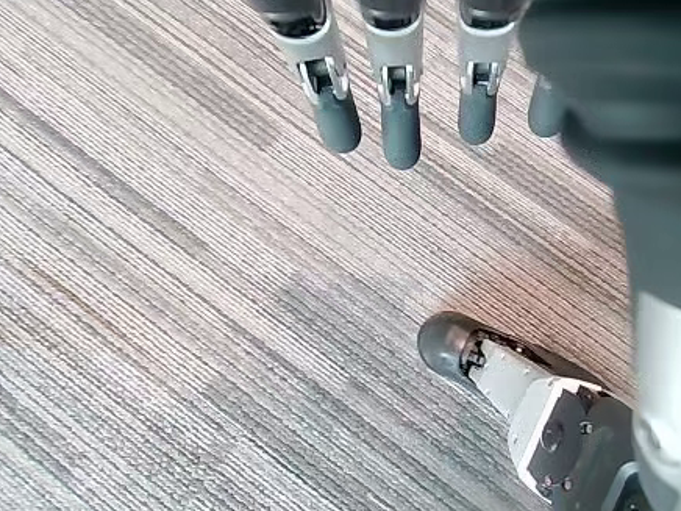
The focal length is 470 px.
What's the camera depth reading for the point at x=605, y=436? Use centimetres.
21.9 centimeters
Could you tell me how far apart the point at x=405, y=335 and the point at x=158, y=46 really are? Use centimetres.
41.3 centimeters
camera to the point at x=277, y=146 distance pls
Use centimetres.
51.6 centimeters
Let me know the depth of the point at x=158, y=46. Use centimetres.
54.5 centimeters
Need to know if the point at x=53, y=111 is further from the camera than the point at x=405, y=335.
yes
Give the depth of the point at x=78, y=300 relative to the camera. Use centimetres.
51.6 centimeters
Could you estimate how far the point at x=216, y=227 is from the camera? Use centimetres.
51.0 centimeters
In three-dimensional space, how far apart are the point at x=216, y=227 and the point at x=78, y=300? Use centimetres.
14.9 centimeters
